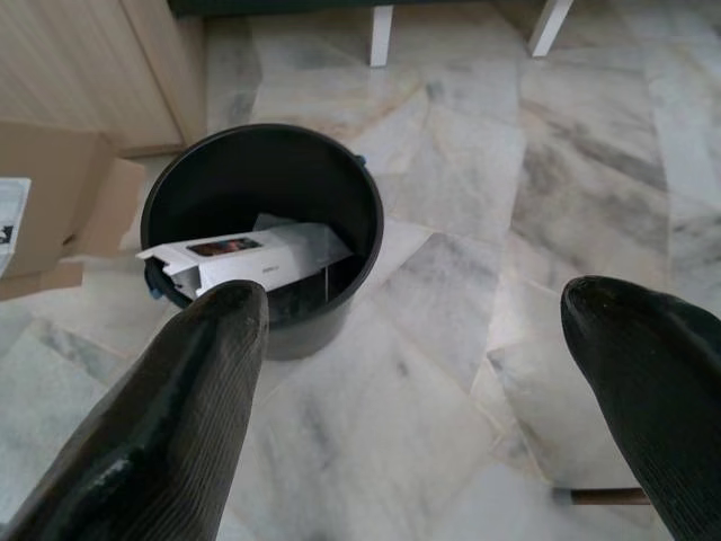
> Give the 3D distance separating the point at x=705, y=337 and the white carton located at x=249, y=260. Round it.
about 0.57 metres
> Find the depth of the point at x=464, y=259. Round it.
about 0.85 metres
> How far does the white carton located at x=249, y=260 lie from the point of view of this shot? Round it.
about 0.61 metres
> Give me the range from the camera to the point at x=211, y=90. Round it.
about 0.97 metres
> depth of the point at x=519, y=393
Round it.
about 0.76 metres
> closest to cam between the point at x=625, y=360 and the point at x=397, y=145?
the point at x=625, y=360
> distance camera the point at x=705, y=337
Round it.
about 0.07 metres
> Tell me how far into the scene the point at x=703, y=392 sits, measured from the camera. Round it.
about 0.06 metres
